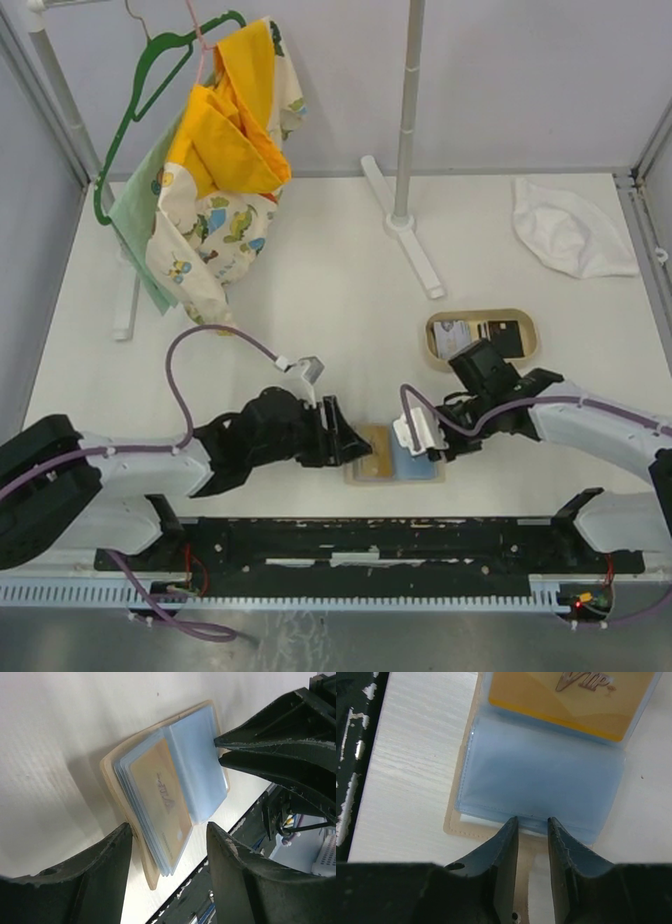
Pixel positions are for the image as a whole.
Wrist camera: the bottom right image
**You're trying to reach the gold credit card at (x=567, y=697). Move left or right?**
right

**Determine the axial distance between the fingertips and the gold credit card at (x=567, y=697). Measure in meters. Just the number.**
0.046

